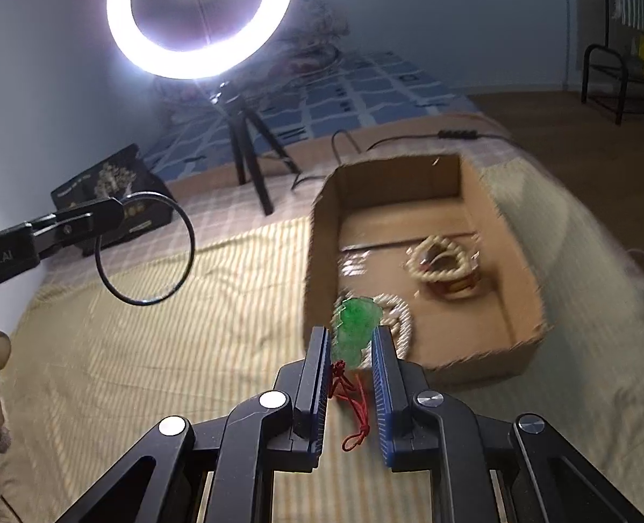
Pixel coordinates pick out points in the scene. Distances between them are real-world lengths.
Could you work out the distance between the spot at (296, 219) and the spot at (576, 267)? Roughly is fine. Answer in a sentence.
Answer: In the real scene, the spot at (296, 219) and the spot at (576, 267) are separated by 0.35 meters, point to point.
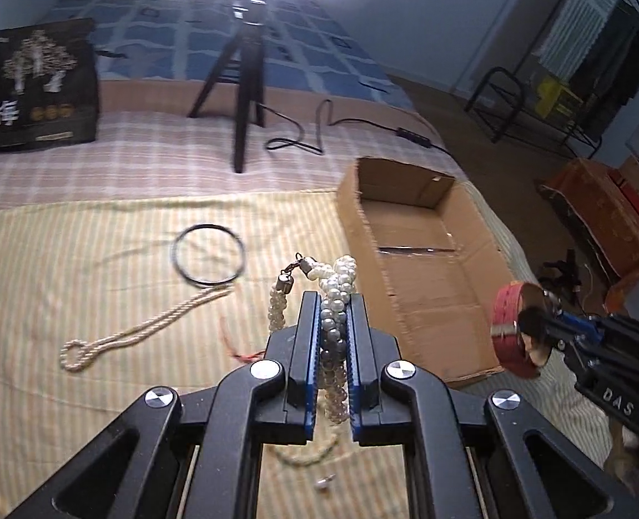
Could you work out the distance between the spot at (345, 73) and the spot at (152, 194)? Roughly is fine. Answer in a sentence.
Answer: In the real scene, the spot at (345, 73) and the spot at (152, 194) are separated by 0.60 meters, point to point.
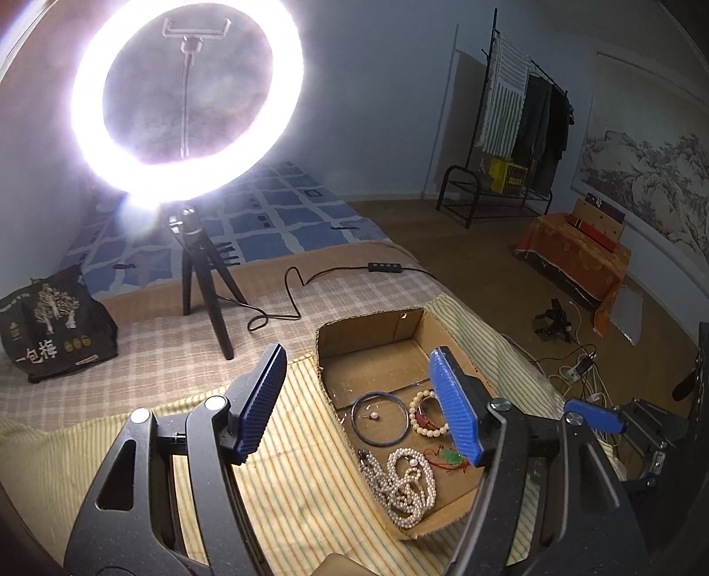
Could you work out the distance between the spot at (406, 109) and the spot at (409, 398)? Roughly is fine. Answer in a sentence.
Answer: In the real scene, the spot at (406, 109) and the spot at (409, 398) are separated by 1.88 meters, point to point.
